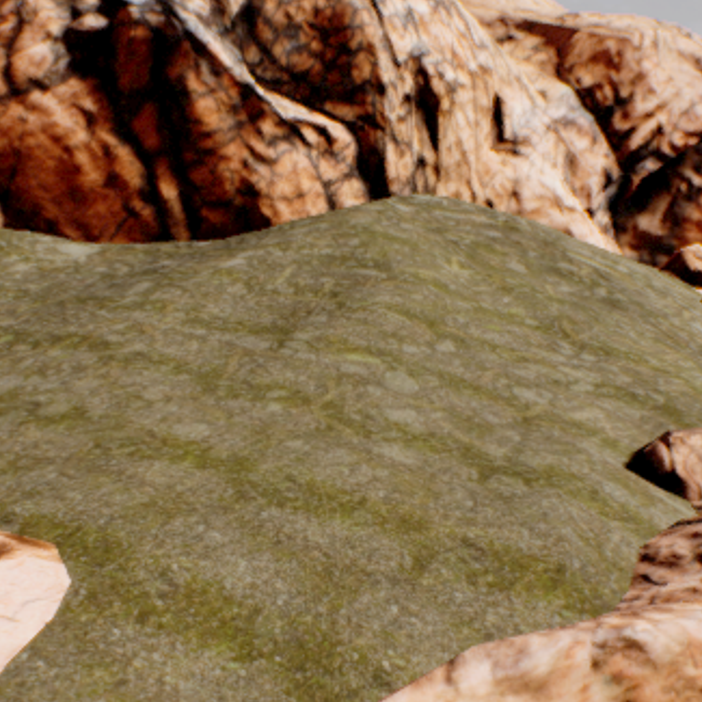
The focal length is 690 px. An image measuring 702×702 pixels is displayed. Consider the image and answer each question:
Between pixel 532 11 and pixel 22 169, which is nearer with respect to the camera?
pixel 22 169

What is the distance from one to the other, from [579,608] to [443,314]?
12.4 meters

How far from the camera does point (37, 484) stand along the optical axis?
1048 cm

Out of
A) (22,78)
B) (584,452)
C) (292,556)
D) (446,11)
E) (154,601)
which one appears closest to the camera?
(154,601)

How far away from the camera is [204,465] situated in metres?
11.3

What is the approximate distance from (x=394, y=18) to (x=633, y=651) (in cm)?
3147

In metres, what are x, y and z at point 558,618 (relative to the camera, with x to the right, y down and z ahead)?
(2.60, 3.38, 8.33)

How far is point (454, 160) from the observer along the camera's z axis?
3682 cm

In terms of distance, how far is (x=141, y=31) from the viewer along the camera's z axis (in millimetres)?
27965

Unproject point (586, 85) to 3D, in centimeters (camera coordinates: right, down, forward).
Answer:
(1490, -1630, 4843)

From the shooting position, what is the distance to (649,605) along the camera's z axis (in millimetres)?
8459

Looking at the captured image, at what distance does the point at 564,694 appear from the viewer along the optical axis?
657 centimetres

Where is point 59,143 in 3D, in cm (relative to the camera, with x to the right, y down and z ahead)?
(-1132, -772, 2797)

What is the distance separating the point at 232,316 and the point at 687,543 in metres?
12.7

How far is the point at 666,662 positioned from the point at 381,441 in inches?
265

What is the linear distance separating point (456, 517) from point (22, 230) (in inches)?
952

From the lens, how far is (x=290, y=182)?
30.1 meters

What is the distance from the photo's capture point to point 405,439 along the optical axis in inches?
508

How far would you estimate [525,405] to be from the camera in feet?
50.5

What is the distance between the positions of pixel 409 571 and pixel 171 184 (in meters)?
23.5

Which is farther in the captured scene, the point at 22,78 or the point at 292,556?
the point at 22,78

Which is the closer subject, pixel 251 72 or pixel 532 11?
pixel 251 72

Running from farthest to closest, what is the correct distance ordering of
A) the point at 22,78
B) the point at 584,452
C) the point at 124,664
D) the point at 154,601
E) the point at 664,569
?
1. the point at 22,78
2. the point at 584,452
3. the point at 664,569
4. the point at 154,601
5. the point at 124,664
